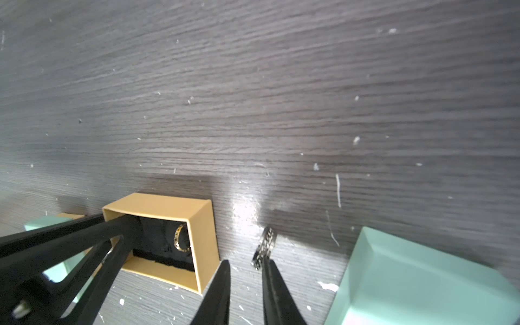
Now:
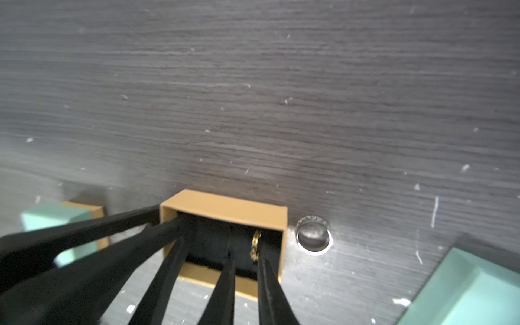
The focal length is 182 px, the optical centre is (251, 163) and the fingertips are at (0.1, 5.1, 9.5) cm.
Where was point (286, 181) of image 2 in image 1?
[205, 175]
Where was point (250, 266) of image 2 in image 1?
[184, 257]
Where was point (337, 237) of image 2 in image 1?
[258, 225]
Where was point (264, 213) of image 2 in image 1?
[180, 207]
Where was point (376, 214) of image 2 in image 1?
[285, 199]
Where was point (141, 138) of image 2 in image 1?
[97, 153]
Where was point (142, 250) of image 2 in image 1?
[69, 246]
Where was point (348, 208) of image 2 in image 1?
[261, 195]
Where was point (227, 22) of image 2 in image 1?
[132, 39]
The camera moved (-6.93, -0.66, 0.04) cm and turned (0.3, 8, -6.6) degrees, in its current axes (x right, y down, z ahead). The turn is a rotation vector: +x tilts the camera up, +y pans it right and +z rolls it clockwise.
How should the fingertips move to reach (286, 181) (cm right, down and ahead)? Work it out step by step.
Same point in image 1: (205, 175)
Lens distortion: small
With the camera's turn undone = (205, 175) rotated by (-0.3, -8, 6.6) degrees = (176, 169)
Disparity in x = 176 − 286 = -110 px
Pixels from centre = 176 − 251 = -75 px
Depth = (focal length × move right − pixels from centre × move ahead) ÷ disparity = (182 × (-6.93) − (-75) × 0.04) ÷ (-110) = (-1261.26 − (-3)) ÷ (-110) = -1258.26 ÷ (-110) = 11.4 cm
Right of the camera = (x − centre x) × depth ÷ focal length = (286 − 251) × 11.4 ÷ 182 = 2.2 cm
Down from the camera = (y − centre y) × depth ÷ focal length = (181 − 163) × 11.4 ÷ 182 = 1.1 cm
From the fingertips = (right, down, depth) − fingertips = (2.2, 1.1, 11.4) − (0.1, 5.1, 9.5) = (2.1, -4.0, 1.9) cm
Between the fingers? no
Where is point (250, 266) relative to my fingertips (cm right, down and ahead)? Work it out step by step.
Same point in image 1: (184, 257)
Lens distortion: small
With the camera's turn undone = (184, 257) rotated by (-0.3, -8, 6.6) degrees = (142, 254)
Disparity in x = 142 − 250 = -108 px
Pixels from centre = 142 − 251 = -109 px
Depth = (focal length × move right − pixels from centre × move ahead) ÷ disparity = (182 × (-6.93) − (-109) × 0.04) ÷ (-108) = (-1261.26 − (-4.36)) ÷ (-108) = -1256.9 ÷ (-108) = 11.6 cm
Right of the camera ≈ -0.1 cm
Down from the camera ≈ 6.1 cm
From the fingertips = (right, down, depth) − fingertips = (-0.1, 6.1, 11.6) − (0.1, 5.1, 9.5) = (-0.2, 1.0, 2.1) cm
Between the fingers? no
